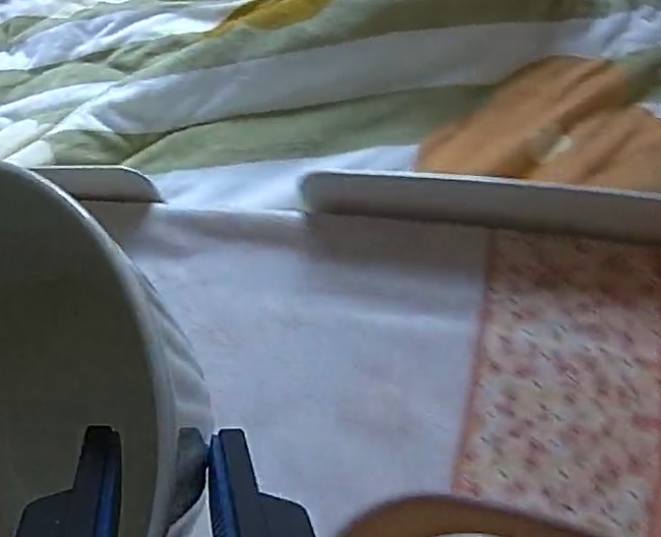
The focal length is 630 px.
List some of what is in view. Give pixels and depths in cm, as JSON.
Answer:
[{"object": "pink floral cloth", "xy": [615, 412], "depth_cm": 28.4}, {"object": "flowered quilt", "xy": [310, 5], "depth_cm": 64.4}]

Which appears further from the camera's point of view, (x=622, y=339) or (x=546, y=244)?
(x=546, y=244)

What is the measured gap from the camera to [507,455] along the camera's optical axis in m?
0.286

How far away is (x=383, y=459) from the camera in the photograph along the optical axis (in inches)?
11.69

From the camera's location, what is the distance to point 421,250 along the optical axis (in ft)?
1.142

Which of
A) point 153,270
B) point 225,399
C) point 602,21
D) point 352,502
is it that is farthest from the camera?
point 602,21

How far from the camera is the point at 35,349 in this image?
13.9 cm

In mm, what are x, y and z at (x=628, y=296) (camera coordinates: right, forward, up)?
(164, 311, -13)

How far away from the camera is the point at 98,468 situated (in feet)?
0.296

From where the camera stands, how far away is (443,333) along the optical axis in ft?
1.066

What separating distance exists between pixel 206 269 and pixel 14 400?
236 millimetres

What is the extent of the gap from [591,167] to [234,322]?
39.4cm

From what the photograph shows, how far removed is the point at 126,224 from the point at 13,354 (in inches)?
10.68

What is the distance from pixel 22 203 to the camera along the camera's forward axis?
0.112 m

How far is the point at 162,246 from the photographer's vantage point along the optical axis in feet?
1.269

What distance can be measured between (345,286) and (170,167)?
0.387 metres

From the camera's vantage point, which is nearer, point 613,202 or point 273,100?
point 613,202

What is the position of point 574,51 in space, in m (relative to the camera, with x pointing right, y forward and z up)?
(0.281, 0.626, 0.232)
